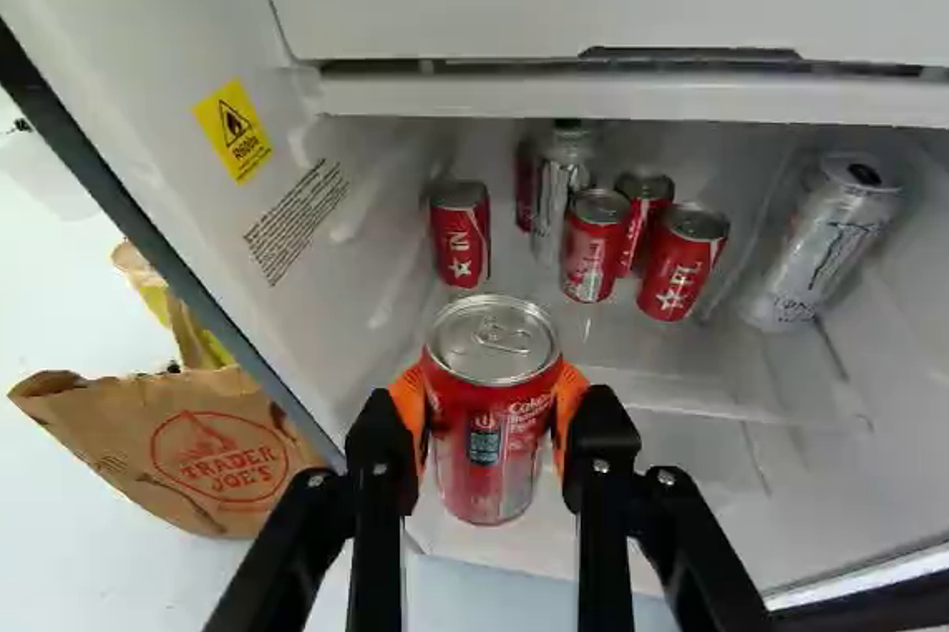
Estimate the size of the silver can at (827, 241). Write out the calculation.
True size ~ 15.6 cm
Edge pixels: (778, 331), (875, 156)
Apparent size = sqrt((875 - 778)**2 + (331 - 156)**2) = 200 px
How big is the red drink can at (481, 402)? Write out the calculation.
True size ~ 11.1 cm
Edge pixels: (456, 514), (506, 297)
Apparent size = sqrt((506 - 456)**2 + (514 - 297)**2) = 223 px
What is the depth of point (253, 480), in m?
0.57
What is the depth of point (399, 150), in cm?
31.3
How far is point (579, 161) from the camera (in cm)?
35.3
